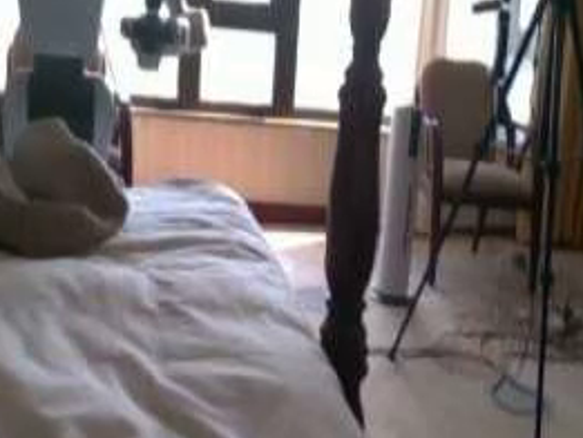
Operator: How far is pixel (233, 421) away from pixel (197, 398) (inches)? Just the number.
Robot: 2.0
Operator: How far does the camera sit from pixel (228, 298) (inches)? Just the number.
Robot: 37.7
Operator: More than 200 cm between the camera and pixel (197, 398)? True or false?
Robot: false
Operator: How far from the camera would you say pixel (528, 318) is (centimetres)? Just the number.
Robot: 336.2
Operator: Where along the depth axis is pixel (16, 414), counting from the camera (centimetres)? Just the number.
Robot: 62.3
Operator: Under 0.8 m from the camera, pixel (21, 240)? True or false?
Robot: false
